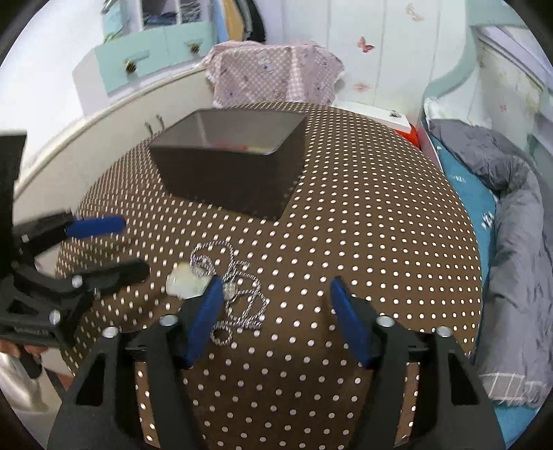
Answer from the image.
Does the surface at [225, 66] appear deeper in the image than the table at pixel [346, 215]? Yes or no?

yes

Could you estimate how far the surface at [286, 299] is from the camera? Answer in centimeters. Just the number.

14.0

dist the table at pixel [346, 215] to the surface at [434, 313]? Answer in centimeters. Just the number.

11.7

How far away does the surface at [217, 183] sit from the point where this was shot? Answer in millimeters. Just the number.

178

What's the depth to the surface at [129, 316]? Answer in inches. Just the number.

5.1

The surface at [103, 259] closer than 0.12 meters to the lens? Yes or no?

no

